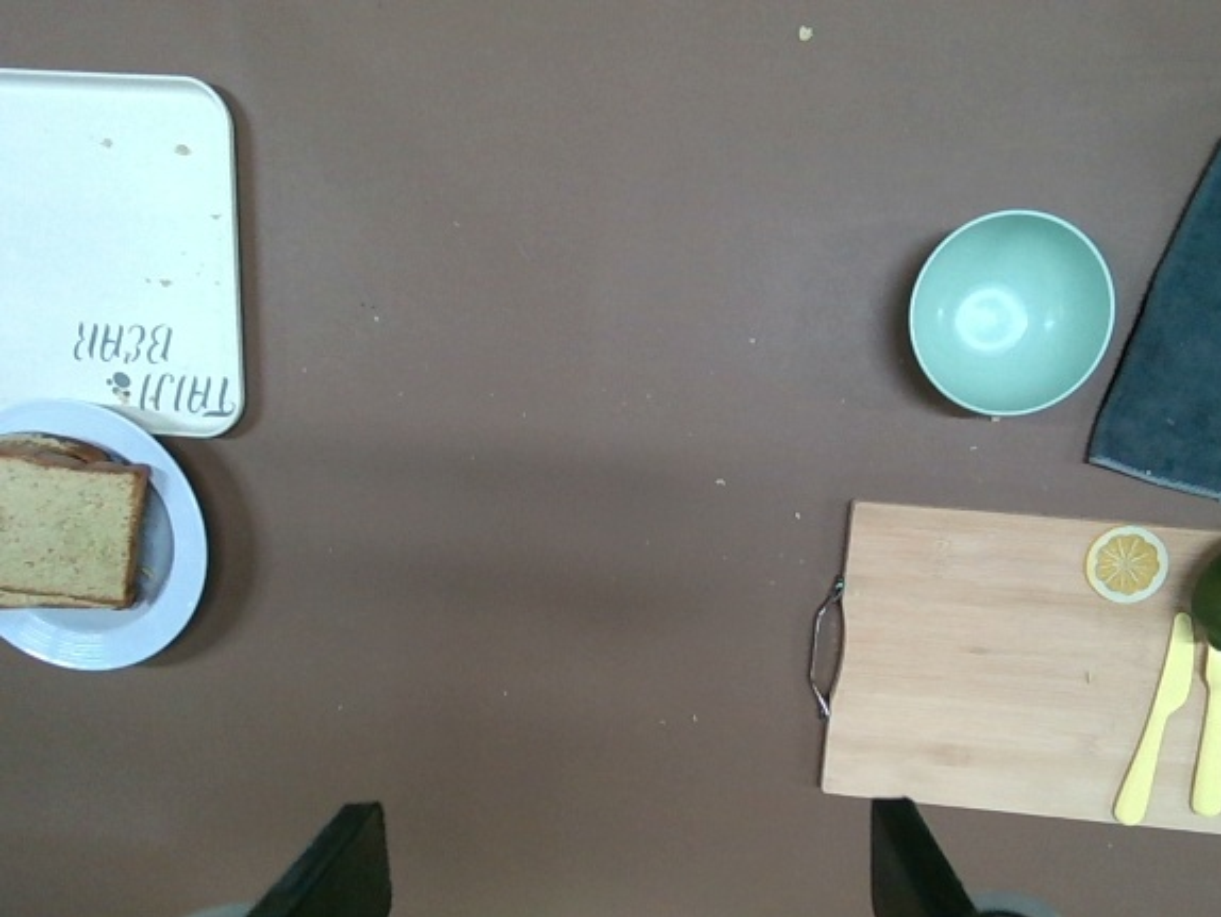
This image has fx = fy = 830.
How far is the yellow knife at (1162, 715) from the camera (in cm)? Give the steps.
True size ≈ 16.5 cm
Edges: (1127, 824), (1192, 624)
Size in the image = √((1192 − 1127)² + (824 − 624)²) = 210 px
Distance from the camera = focal length × true size ÷ size in the image = 830 × 16.5 ÷ 210 = 65.2 cm
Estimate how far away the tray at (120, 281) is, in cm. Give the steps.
True size ≈ 25.2 cm
Edges: (122, 75), (122, 411)
Size in the image = 411 − 75 = 336 px
Distance from the camera = focal length × true size ÷ size in the image = 830 × 25.2 ÷ 336 = 62.2 cm
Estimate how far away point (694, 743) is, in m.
0.667
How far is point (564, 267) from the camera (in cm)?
61.0
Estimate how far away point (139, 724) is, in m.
0.709
